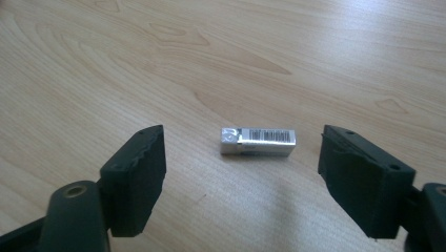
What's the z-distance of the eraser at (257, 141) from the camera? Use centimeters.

13.1 cm

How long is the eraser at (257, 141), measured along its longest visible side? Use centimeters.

4.3 cm

